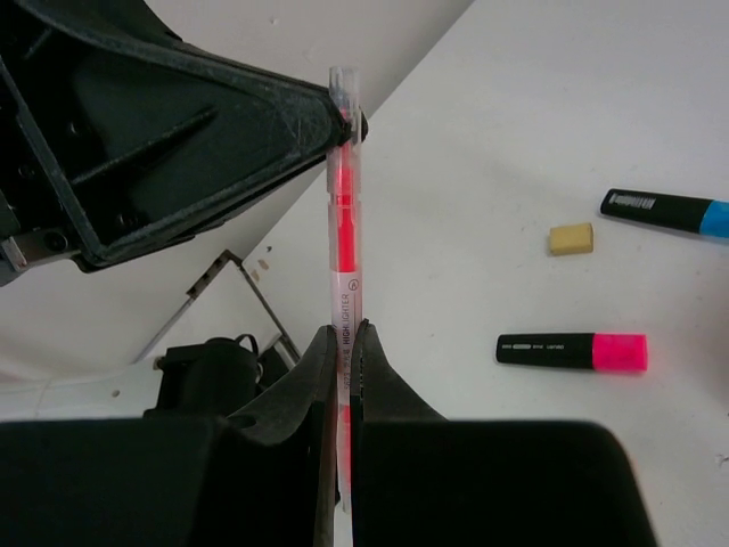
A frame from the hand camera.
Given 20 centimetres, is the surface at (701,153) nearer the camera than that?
no
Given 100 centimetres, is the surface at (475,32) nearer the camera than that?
yes
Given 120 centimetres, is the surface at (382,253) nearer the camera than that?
yes
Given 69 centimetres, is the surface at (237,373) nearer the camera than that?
yes
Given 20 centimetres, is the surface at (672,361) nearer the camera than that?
no
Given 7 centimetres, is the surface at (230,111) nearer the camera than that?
no
